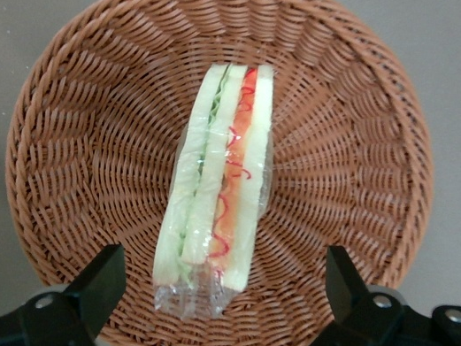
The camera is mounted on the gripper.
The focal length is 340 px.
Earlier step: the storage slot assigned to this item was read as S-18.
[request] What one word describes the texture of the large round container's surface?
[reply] Woven
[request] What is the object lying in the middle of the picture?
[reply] It is a sandwich wrapped in clear plastic.
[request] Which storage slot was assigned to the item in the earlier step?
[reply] The item was assigned to storage slot S-18.
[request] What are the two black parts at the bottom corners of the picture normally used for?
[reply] Gripping and picking up objects
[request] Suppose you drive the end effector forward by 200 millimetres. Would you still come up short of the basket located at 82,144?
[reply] nope
